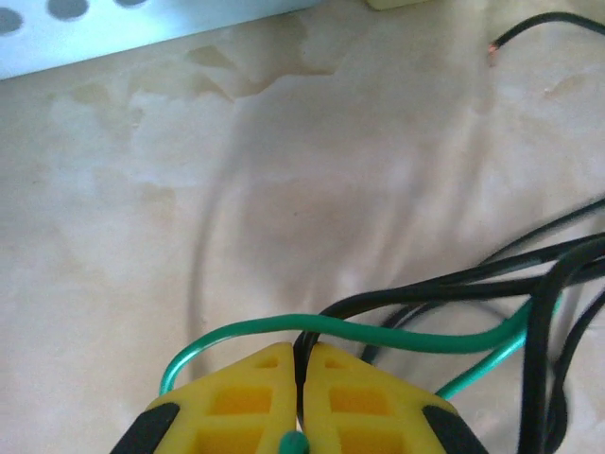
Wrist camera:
The z-distance from the camera to the spot at (330, 346) is 3.5 inches.
The estimated depth of the spot at (216, 36) from the camera is 4.6 inches.
Seen from the camera, the spot at (572, 241) lies at a depth of 4.8 inches.
The picture puts the spot at (256, 108) at a depth of 4.5 inches.
The camera is separated from the spot at (492, 26) by 5.4 inches.
